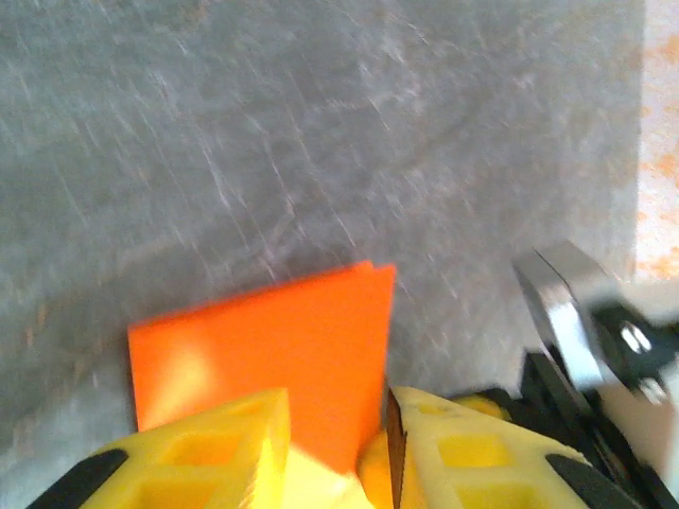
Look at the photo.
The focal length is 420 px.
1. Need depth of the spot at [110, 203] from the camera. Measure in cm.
10.3 cm
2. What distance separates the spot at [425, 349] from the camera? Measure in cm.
20.8 cm
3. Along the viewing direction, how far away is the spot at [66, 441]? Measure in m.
0.100 m
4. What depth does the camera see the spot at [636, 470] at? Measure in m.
0.142 m
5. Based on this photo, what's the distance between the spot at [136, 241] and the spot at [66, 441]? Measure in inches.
2.0 in
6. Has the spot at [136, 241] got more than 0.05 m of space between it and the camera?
yep
